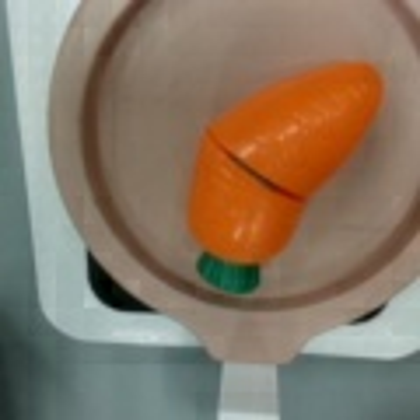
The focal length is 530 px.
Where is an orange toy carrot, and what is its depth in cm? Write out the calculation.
Pixel: (281, 162)
Opposite edges: (204, 244), (336, 63)
Size in the image = √((336 − 204)² + (244 − 63)²) = 224 px
Actual size ≈ 6.1 cm
Depth = focal length × actual size / size in the image = 530 × 6.1 / 224 = 14.4 cm
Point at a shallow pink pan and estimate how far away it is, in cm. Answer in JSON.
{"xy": [131, 96], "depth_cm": 16.8}
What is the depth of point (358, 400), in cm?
25.6
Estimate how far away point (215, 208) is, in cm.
14.4
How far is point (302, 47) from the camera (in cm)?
16.0
